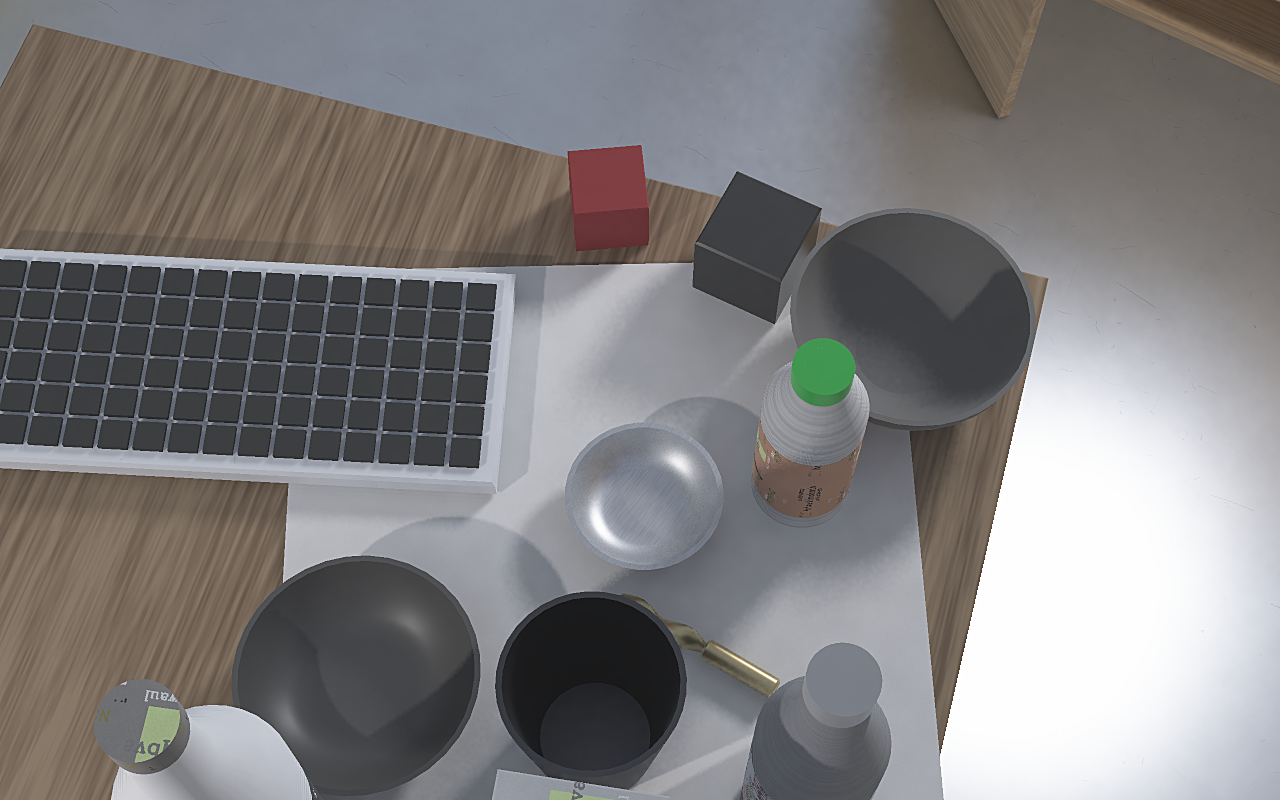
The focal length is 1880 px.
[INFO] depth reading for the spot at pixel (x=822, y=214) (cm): 219
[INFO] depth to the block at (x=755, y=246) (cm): 103
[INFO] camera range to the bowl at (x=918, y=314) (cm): 106
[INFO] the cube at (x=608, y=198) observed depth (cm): 105
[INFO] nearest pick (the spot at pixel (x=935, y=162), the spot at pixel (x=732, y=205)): spot at pixel (x=732, y=205)
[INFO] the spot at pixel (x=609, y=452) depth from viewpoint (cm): 102
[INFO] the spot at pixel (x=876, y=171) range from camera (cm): 222
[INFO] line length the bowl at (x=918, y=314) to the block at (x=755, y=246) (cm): 11
